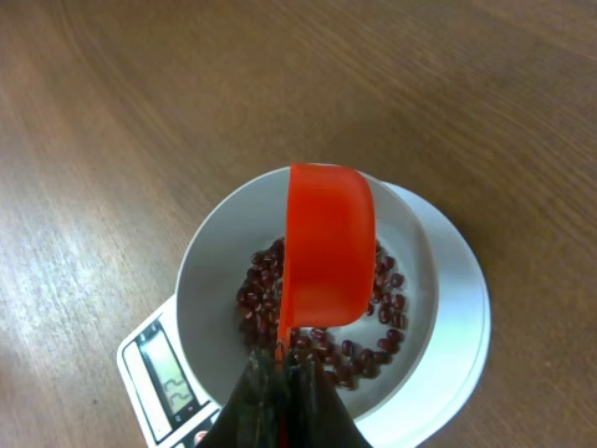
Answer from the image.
Depth check: is the spot at column 205, row 192 in front of the spot at column 450, row 427 from the camera's point of view? -> No.
Camera distance of the spot at column 0, row 191, in millimeters? Leave out the unit. -> 405
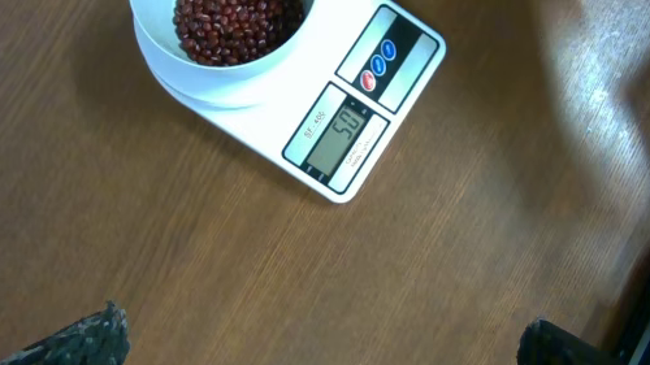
Camera distance of the spot at column 289, row 224, in millimeters? Leave out the unit. -> 326
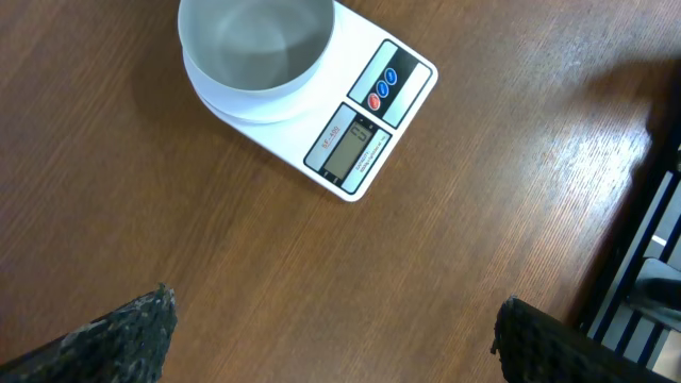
Camera distance of the spot at column 48, row 80, in millimeters? Leave out the unit. -> 349
